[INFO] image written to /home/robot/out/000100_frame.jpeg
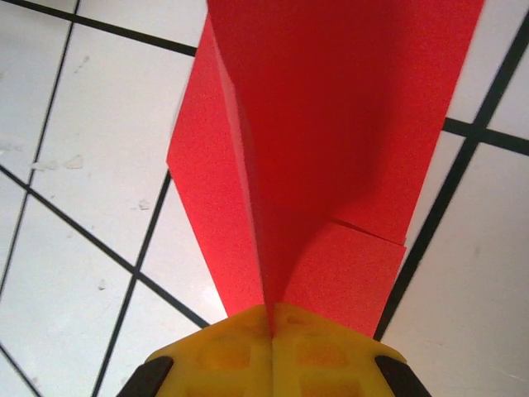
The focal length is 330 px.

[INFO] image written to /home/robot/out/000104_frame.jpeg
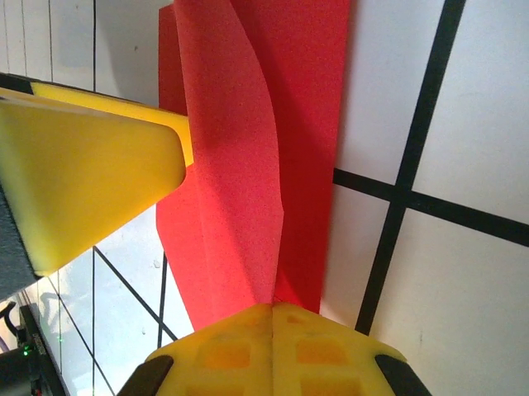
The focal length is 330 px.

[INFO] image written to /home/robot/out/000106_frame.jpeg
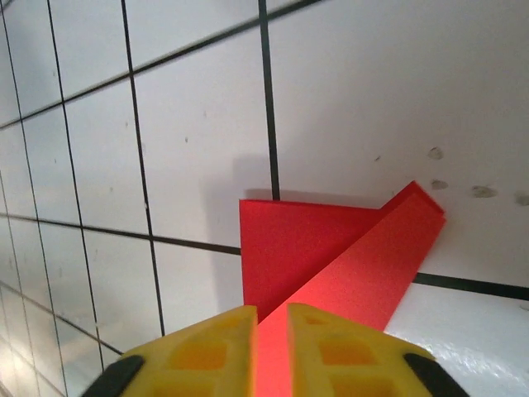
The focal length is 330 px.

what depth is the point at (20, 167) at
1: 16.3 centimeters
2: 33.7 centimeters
2
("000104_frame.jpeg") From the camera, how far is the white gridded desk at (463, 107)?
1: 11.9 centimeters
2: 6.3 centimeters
2
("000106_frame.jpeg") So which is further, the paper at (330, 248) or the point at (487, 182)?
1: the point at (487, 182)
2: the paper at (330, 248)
2
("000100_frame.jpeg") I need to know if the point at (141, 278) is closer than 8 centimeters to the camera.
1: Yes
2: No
2
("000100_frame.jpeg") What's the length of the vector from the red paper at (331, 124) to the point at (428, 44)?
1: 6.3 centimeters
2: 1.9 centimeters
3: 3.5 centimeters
3
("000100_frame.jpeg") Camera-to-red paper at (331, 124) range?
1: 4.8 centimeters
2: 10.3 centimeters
2
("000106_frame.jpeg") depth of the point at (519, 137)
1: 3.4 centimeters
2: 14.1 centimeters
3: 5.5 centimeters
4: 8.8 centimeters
4
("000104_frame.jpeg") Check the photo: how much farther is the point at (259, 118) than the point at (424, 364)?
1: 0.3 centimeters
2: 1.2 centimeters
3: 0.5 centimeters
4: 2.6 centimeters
4
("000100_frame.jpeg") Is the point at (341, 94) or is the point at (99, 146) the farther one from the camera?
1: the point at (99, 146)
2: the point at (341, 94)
1
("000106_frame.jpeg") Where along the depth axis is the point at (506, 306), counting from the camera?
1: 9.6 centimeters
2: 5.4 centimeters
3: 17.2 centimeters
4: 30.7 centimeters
1
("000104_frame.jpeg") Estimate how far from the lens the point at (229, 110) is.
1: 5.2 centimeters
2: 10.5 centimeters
2
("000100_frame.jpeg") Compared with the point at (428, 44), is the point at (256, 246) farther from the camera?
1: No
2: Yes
2
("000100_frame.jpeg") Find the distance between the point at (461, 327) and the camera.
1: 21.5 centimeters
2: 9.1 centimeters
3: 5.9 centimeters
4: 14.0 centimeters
2
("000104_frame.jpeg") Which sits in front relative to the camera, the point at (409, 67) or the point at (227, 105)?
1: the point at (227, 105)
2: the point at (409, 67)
2
